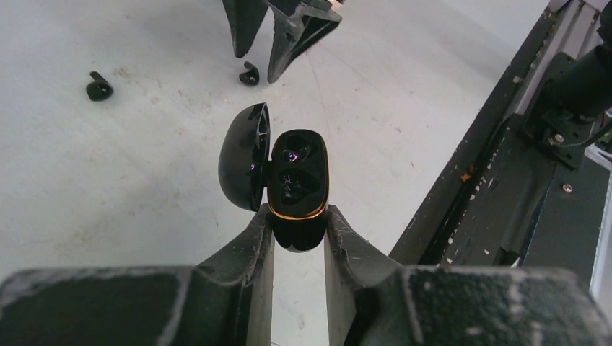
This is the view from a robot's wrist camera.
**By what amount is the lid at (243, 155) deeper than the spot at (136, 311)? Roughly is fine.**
around 78 millimeters

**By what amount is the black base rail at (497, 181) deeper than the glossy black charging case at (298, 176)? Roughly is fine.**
around 178 millimeters

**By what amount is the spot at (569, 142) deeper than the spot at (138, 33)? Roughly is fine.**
around 47 millimeters

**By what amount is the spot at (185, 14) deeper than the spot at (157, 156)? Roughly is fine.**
around 76 millimeters

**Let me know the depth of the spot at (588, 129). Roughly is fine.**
around 348 millimeters

